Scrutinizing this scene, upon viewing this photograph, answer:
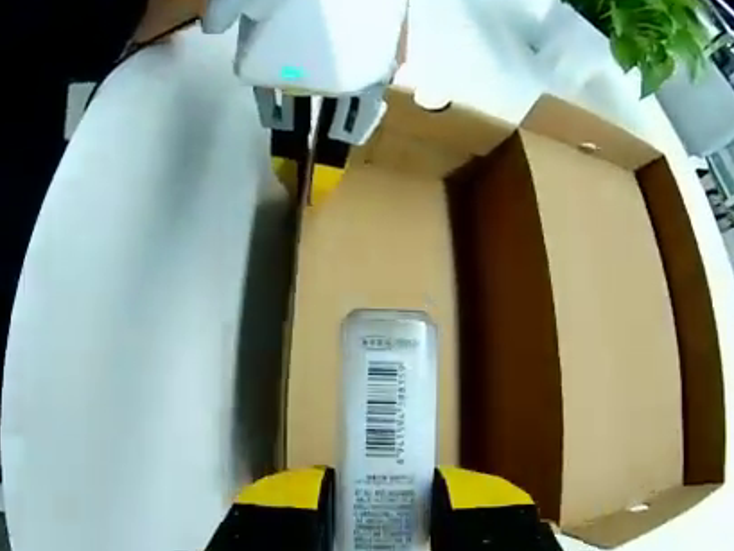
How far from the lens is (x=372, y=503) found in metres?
0.09

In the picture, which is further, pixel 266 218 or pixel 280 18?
pixel 266 218

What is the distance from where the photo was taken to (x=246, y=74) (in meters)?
0.14

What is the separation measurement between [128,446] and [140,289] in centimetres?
10.9

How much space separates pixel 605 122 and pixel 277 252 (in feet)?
0.95

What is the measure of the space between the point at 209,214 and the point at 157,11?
237 millimetres

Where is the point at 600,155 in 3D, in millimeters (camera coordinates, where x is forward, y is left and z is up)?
(287, -212, 113)

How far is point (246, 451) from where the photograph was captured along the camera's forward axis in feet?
0.71

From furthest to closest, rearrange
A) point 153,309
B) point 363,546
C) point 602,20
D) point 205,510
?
1. point 602,20
2. point 153,309
3. point 205,510
4. point 363,546

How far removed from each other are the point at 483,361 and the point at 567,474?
4.84 inches

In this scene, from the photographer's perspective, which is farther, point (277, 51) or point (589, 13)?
point (589, 13)

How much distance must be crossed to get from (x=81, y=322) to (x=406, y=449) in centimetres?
24.4

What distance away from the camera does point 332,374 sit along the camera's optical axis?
0.835ft

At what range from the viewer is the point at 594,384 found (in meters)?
0.20

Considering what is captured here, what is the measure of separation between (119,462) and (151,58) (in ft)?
1.28

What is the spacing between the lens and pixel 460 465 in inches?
10.00

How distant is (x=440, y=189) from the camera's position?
0.35 m

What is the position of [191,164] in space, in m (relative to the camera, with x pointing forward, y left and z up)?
(0.282, 0.146, 0.094)

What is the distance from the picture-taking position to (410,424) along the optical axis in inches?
3.80

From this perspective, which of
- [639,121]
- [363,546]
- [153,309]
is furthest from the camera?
[639,121]

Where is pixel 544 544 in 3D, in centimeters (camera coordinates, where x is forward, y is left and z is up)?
(5.8, -3.8, -5.6)

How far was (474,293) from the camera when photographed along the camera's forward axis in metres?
0.32

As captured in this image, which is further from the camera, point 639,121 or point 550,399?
point 639,121
